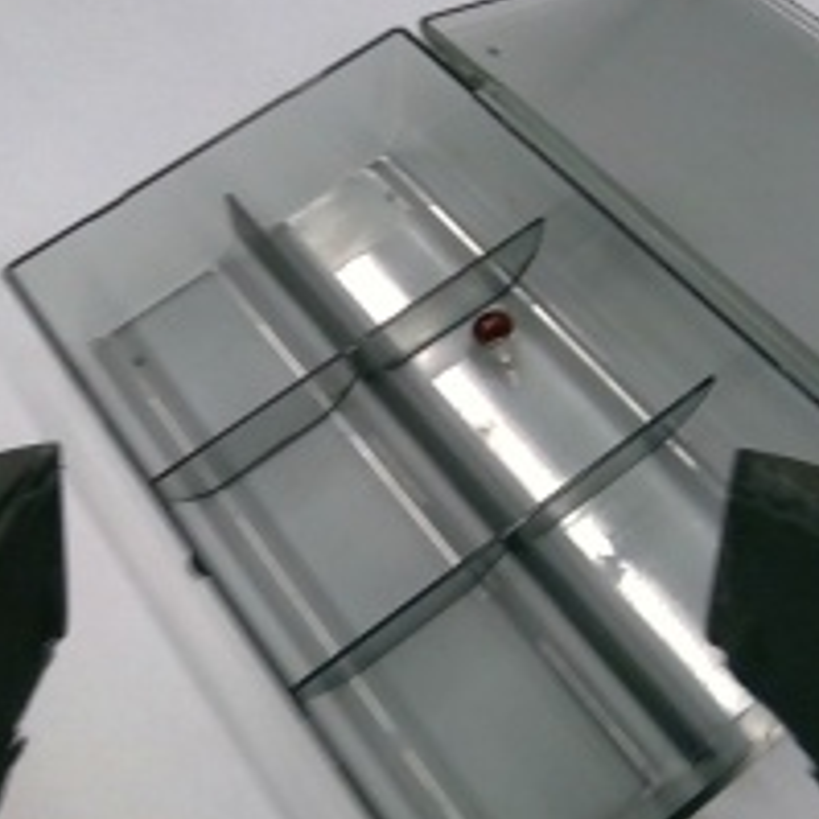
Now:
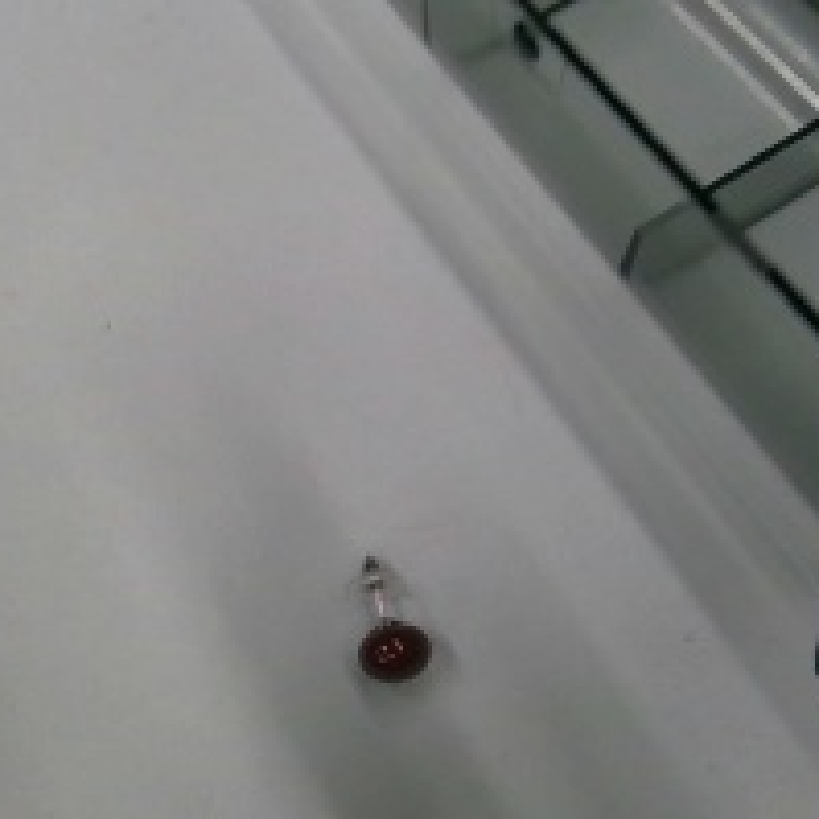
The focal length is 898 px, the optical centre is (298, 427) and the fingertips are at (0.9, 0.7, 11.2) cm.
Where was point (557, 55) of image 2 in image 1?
[251, 510]
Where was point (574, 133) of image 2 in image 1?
[264, 573]
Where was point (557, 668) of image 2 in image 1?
out of view
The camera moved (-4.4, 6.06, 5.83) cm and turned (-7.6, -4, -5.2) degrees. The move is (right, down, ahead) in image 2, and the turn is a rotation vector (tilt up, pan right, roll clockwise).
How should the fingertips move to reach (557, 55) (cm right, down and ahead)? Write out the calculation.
Match in image 1: (251, 510)
Lens distortion: small
With the camera's turn undone = (251, 510) rotated by (7.6, 4, 5.2) degrees = (312, 389)
Parallax in y = 389 − 55 = 334 px
Pixels from centre = 389 − 427 = -38 px
Depth = (focal length × move down − pixels from centre × move ahead) / parallax = (898 × 6.06 − (-38) × 5.83) / 334 = (5441.88 − (-221.54)) / 334 = 5663.42 / 334 = 17.0 cm
Right of the camera = (x − centre x) × depth / focal length = (557 − 298) × 17.0 / 898 = 4.9 cm
Down from the camera = (y − centre y) × depth / focal length = (55 − 427) × 17.0 / 898 = -7.0 cm
Offset = (right, down, depth) − fingertips = (4.9, -7.0, 17.0) − (0.9, 0.7, 11.2) = (4.0, -7.7, 5.8) cm
Between the fingers? no
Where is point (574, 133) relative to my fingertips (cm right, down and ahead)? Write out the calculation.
Match in image 1: (264, 573)
Lens distortion: small
With the camera's turn undone = (264, 573) rotated by (7.6, 4, 5.2) degrees = (319, 452)
Parallax in y = 452 − 133 = 319 px
Pixels from centre = 452 − 427 = 25 px
Depth = (focal length × move down − pixels from centre × move ahead) / parallax = (898 × 6.06 − 25 × 5.83) / 319 = (5441.88 − 145.75) / 319 = 5296.13 / 319 = 16.6 cm
Right of the camera = (x − centre x) × depth / focal length = (574 − 298) × 16.6 / 898 = 5.1 cm
Down from the camera = (y − centre y) × depth / focal length = (133 − 427) × 16.6 / 898 = -5.4 cm
Offset = (right, down, depth) − fingertips = (5.1, -5.4, 16.6) − (0.9, 0.7, 11.2) = (4.2, -6.1, 5.4) cm
Between the fingers? no
